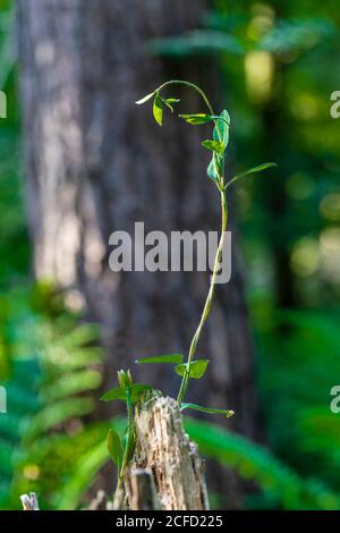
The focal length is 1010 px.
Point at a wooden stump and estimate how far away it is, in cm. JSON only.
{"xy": [167, 459], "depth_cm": 67.6}
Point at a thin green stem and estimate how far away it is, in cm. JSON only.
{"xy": [219, 247], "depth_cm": 64.8}
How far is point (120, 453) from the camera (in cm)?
69.0
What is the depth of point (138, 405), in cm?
69.5
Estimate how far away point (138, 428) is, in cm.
69.3
